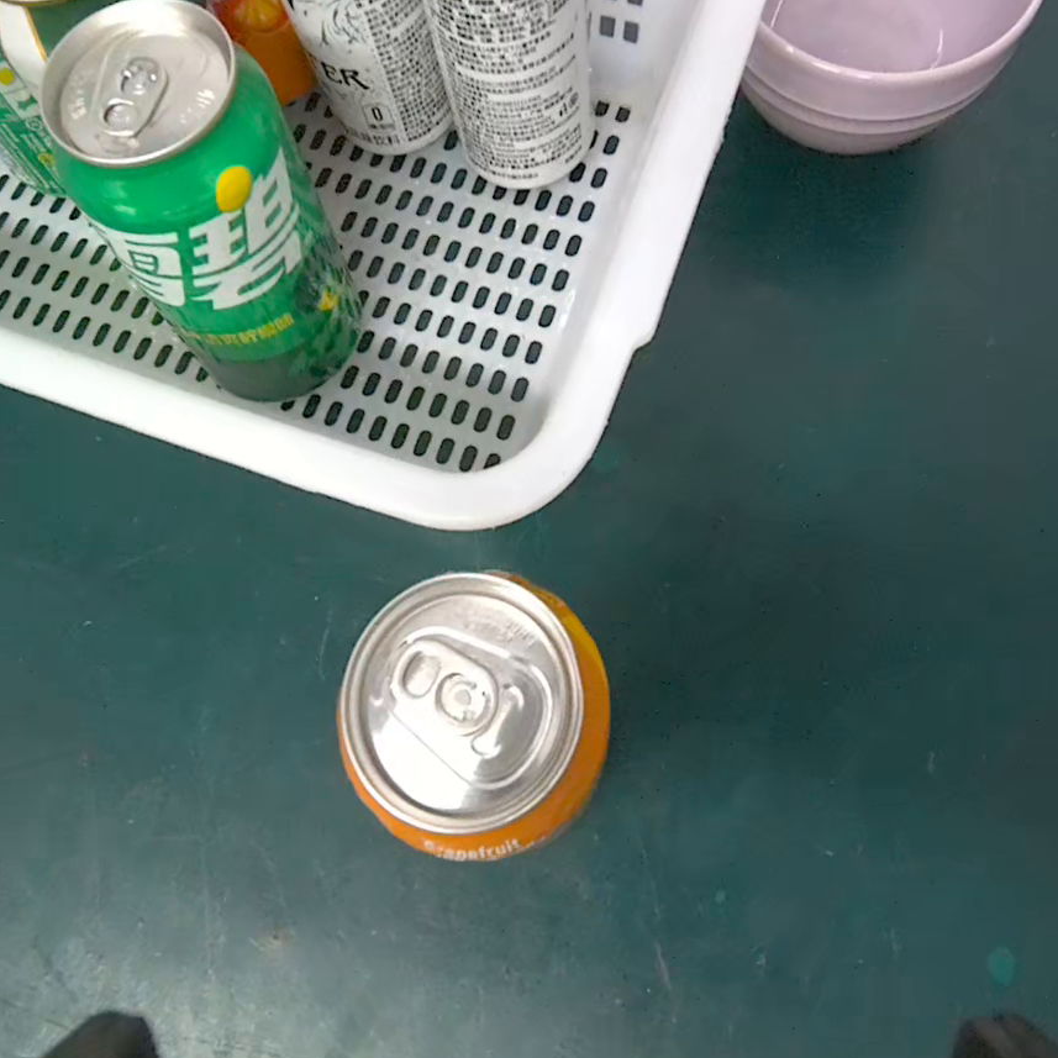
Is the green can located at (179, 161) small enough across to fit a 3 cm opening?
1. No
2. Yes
1. No
